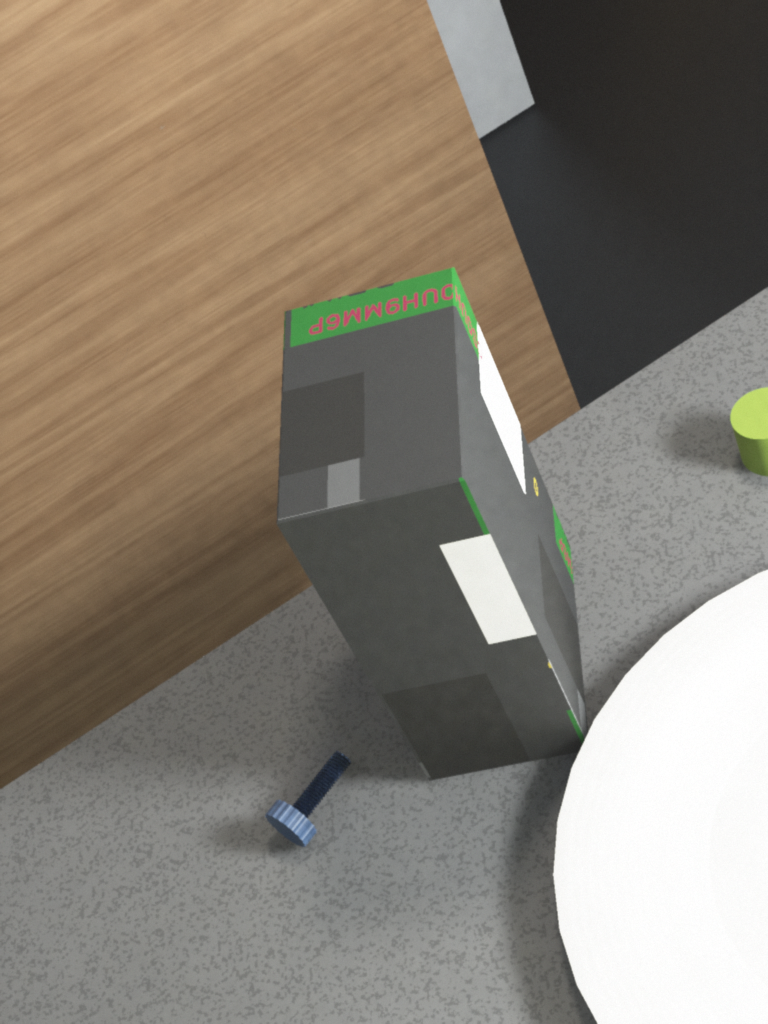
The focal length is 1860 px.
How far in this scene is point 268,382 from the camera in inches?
46.27

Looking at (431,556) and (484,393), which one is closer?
(431,556)

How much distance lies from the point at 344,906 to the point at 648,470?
21.9cm

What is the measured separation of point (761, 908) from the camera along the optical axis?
0.62 meters

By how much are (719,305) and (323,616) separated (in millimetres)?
1075

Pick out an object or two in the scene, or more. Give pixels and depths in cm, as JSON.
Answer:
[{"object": "box", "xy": [429, 526], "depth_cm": 58.9}]

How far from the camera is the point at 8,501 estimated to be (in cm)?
113.6

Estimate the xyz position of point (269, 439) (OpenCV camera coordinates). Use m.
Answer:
(-0.074, -0.047, 1.203)

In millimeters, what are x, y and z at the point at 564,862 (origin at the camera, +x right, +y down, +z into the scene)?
(63, 121, 644)

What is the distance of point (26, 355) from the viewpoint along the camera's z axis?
42.53 inches

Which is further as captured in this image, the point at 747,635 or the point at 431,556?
the point at 747,635

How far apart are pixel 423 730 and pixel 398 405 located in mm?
136

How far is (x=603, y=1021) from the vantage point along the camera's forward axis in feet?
1.98

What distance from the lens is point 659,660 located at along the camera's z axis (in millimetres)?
685

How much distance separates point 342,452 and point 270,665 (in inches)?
7.43

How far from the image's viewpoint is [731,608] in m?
0.69

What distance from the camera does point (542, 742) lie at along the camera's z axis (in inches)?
26.84
